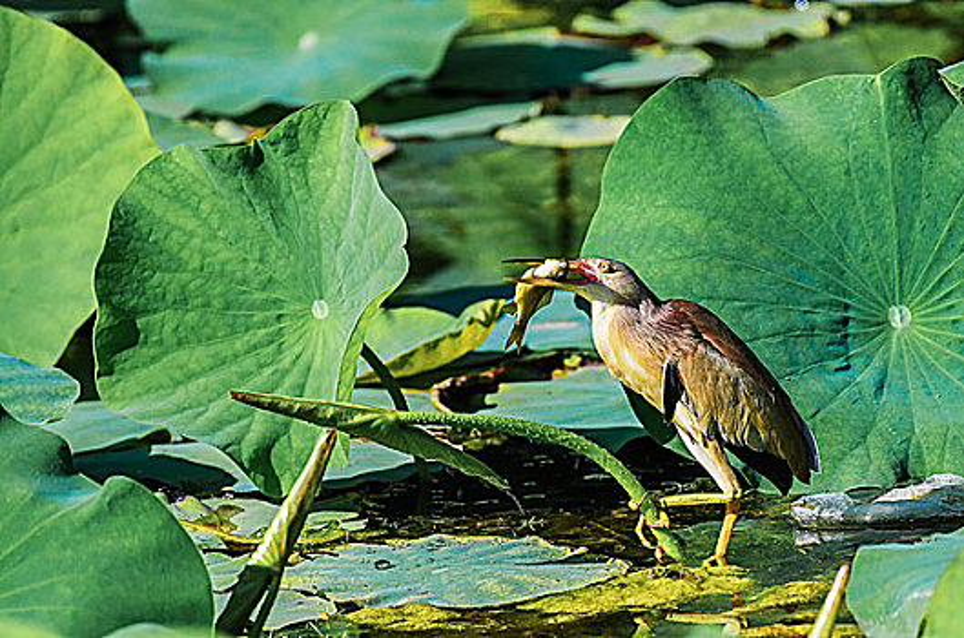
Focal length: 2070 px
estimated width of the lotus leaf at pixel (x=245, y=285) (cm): 30
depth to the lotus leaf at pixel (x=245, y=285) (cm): 167
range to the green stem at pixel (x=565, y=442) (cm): 139
